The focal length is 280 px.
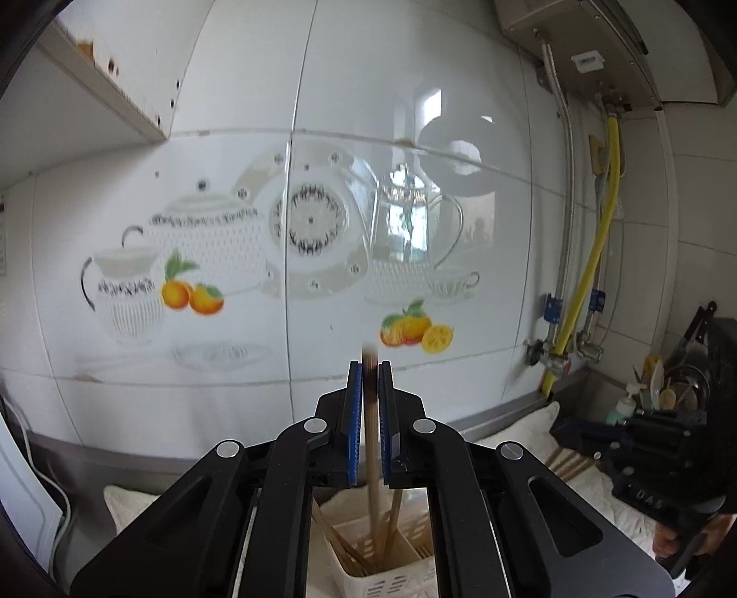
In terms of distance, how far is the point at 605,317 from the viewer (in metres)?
0.49

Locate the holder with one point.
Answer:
[382, 584]

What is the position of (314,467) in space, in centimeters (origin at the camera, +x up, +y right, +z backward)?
(-4.6, -1.6, -6.7)

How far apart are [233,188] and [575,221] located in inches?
20.72

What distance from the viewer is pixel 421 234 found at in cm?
29.7

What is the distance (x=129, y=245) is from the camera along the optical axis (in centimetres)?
19.1

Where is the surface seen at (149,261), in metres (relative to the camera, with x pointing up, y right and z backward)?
(0.034, -0.207, -0.203)

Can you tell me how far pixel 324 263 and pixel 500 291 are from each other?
240mm

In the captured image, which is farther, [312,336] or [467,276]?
[467,276]

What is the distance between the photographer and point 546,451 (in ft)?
1.37

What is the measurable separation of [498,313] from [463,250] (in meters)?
0.11

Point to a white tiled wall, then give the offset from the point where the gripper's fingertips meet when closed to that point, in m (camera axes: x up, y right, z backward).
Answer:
(414,92), offset (0.265, 0.048, -0.125)

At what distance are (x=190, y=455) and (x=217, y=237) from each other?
26.2 centimetres

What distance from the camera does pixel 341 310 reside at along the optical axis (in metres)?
0.28

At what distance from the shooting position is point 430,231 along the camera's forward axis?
301mm

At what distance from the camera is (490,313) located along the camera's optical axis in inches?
14.23

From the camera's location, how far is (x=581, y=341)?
42.7 cm

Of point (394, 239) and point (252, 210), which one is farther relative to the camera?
point (394, 239)

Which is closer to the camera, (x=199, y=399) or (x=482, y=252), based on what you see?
(x=199, y=399)
